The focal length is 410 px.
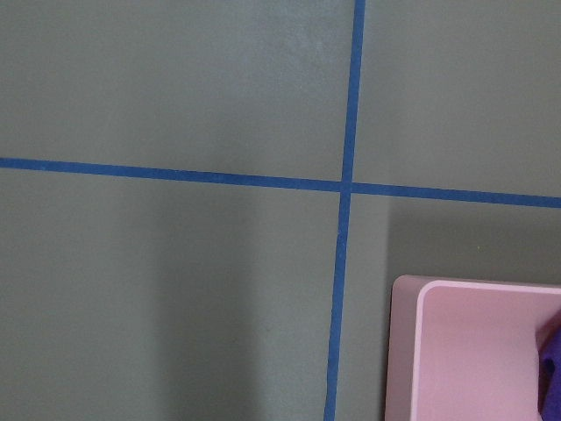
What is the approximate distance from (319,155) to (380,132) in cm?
6.2

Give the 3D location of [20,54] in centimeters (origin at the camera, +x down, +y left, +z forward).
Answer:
(-15.0, 25.4, 39.3)

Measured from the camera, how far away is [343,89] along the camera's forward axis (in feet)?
1.27

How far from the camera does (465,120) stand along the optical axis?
38.4cm

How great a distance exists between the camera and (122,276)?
38.4 cm

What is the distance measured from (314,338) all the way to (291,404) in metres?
0.07

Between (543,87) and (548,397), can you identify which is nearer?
(548,397)

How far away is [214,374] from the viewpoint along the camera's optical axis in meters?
0.38

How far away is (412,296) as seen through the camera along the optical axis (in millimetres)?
298

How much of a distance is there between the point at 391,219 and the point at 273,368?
178mm

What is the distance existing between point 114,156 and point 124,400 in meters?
0.23

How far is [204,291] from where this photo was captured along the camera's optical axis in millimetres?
383

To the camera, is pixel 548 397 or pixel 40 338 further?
pixel 40 338

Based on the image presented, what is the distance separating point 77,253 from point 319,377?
10.11 inches

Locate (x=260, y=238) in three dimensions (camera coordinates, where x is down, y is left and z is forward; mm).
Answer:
(27, 20, 384)

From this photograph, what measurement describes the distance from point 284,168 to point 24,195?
25.1 centimetres

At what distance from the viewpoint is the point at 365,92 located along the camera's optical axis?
38.6cm

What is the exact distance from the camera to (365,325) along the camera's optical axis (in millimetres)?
380

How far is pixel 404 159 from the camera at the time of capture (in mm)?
384

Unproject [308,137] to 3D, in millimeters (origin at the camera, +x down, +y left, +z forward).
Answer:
(-68, -26, 386)
